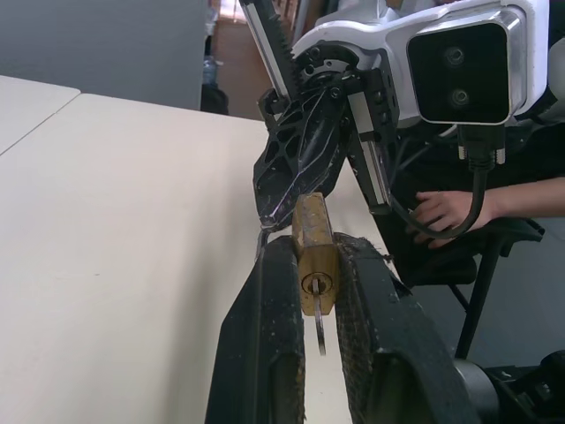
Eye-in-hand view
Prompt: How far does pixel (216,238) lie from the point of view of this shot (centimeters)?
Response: 29.9 centimeters.

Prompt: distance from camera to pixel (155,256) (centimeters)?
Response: 26.9 centimeters.

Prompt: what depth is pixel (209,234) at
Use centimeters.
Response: 30.2 centimeters.

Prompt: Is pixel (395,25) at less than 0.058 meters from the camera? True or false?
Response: False.

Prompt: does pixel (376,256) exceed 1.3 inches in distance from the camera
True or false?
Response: True.

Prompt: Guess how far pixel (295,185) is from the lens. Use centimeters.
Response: 12.8 centimeters.

